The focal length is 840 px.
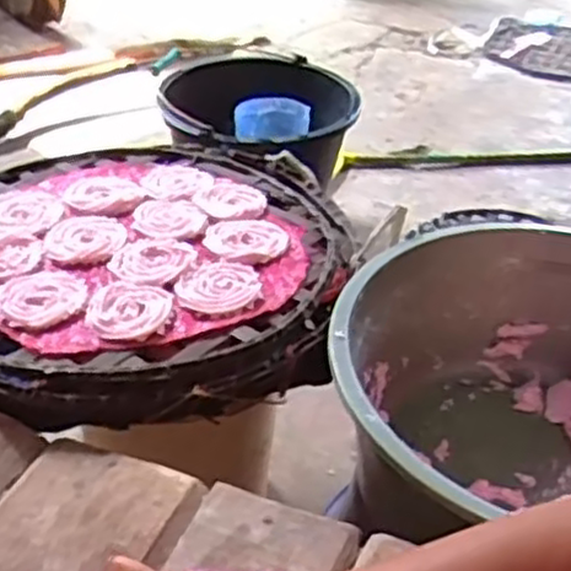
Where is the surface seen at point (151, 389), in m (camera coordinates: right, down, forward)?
(-0.106, 0.082, 0.660)

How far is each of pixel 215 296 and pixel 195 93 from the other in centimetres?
78.4

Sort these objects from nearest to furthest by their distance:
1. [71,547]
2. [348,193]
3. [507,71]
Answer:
[71,547] → [348,193] → [507,71]

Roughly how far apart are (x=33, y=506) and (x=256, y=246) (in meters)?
0.334

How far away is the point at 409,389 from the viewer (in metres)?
0.927

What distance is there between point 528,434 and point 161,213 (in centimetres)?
44.6

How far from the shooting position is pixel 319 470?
41.56 inches

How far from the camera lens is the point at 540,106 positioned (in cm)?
194.2

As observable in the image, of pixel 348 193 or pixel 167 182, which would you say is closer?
pixel 167 182

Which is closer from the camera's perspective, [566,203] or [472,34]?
[566,203]

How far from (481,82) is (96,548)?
1741 mm

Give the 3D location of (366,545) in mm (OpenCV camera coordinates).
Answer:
(57, 184, 587)

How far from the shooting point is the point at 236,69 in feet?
4.860

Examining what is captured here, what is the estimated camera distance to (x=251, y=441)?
0.891 meters

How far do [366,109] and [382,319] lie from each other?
115.0cm

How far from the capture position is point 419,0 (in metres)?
2.530

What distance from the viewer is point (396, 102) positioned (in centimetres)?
199.1

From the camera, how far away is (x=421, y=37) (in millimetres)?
2346

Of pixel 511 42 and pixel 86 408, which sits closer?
pixel 86 408

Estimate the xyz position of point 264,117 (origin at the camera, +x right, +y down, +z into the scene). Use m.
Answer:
(-0.036, -0.288, 1.463)

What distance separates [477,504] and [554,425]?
34.1 cm

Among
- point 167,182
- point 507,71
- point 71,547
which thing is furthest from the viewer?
point 507,71

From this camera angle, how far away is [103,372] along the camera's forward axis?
663 millimetres
